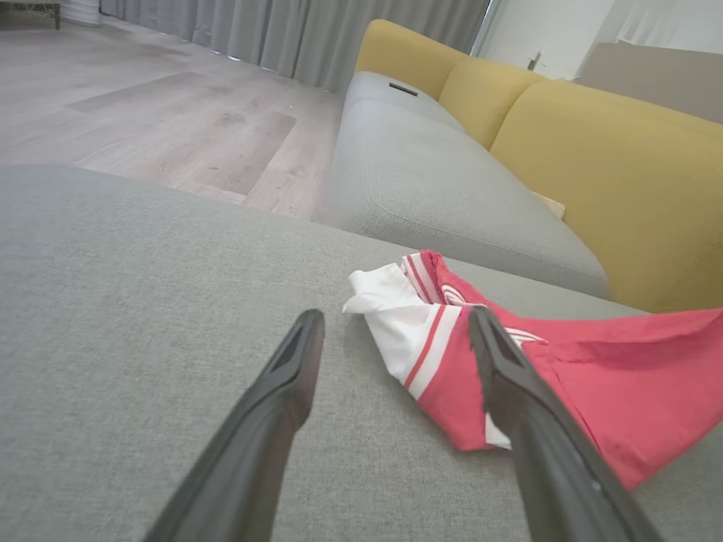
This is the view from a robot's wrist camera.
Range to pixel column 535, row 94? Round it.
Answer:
53 in
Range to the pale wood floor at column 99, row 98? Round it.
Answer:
60 in
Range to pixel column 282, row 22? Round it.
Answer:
124 in
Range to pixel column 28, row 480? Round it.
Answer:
6 in
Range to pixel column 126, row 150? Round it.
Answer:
48 in
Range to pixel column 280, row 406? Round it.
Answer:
3 in
